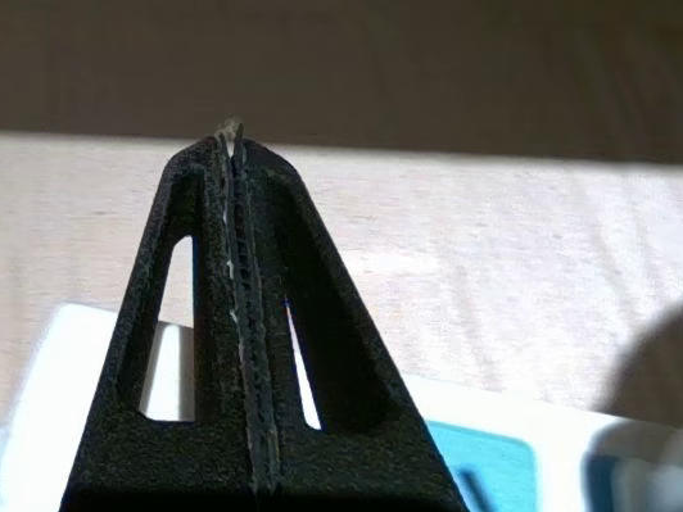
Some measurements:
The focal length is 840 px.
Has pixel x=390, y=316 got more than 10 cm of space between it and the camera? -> yes
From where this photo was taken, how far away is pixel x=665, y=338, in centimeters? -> Depth: 23.2 cm.
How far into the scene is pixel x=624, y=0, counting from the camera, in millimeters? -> The camera is 304 mm from pixel x=624, y=0.
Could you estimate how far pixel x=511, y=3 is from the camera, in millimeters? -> About 294 mm from the camera.
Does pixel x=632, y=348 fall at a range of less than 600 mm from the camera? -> yes
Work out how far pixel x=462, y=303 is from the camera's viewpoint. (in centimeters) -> Somewhere near 22.3 cm.
